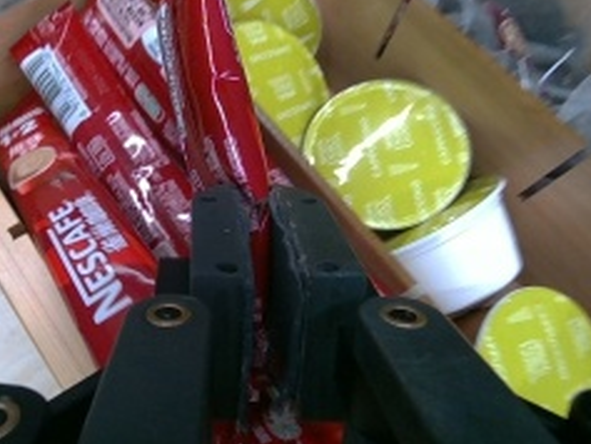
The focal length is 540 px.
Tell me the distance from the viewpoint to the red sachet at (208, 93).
The red sachet at (208, 93) sits about 4.4 inches away.
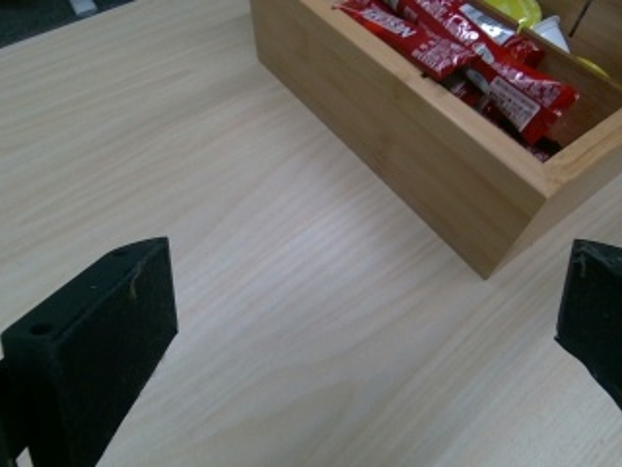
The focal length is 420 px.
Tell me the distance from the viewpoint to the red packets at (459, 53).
The red packets at (459, 53) sits about 7.6 inches away.
